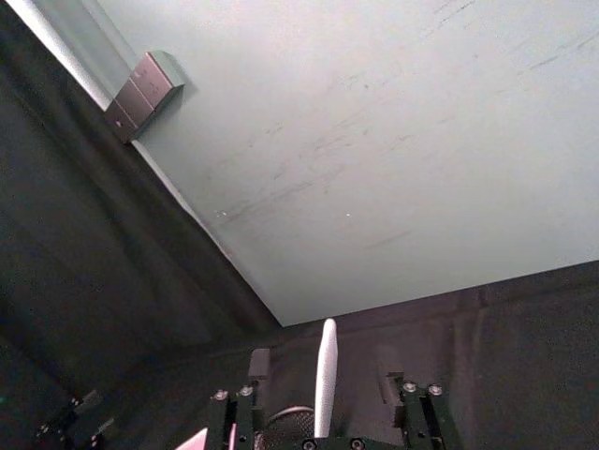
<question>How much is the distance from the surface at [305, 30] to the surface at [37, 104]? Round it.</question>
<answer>The distance is about 0.69 m.</answer>
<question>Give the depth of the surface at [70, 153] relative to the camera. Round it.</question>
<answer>The surface at [70, 153] sits about 0.92 m away.</answer>
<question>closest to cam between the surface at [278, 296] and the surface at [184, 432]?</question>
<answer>The surface at [184, 432], by the look of it.</answer>
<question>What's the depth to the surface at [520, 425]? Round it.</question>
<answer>Approximately 0.27 m.</answer>
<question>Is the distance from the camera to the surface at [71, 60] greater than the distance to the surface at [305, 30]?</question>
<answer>yes</answer>
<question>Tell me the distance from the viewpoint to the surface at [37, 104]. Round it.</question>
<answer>The surface at [37, 104] sits about 0.89 m away.</answer>
